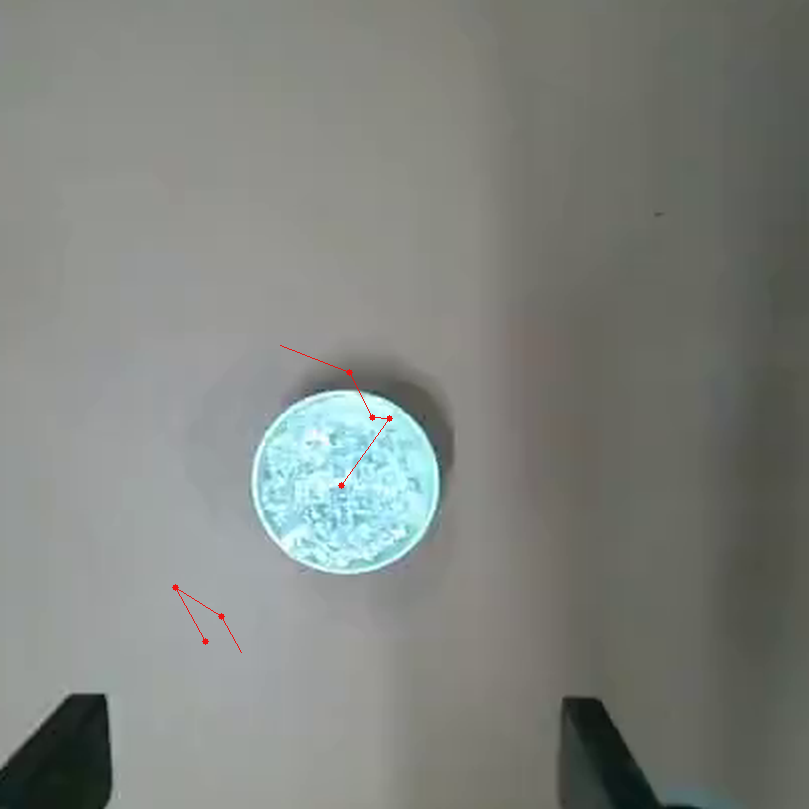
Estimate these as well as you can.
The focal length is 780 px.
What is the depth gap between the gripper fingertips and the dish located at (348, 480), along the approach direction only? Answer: 426 mm
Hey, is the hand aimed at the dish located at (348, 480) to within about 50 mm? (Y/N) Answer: Y
